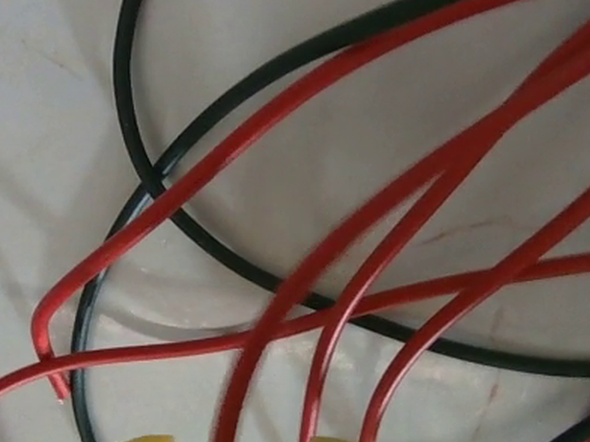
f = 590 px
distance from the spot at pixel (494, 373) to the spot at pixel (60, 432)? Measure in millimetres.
Roughly 99 millimetres.

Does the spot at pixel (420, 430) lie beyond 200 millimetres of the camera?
Nope.

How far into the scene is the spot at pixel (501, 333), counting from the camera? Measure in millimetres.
Roughly 116 millimetres.

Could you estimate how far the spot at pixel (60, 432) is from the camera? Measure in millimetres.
Roughly 135 millimetres.

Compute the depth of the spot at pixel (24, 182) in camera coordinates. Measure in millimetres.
Roughly 118 millimetres.

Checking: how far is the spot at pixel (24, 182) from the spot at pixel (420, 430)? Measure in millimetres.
Roughly 97 millimetres.

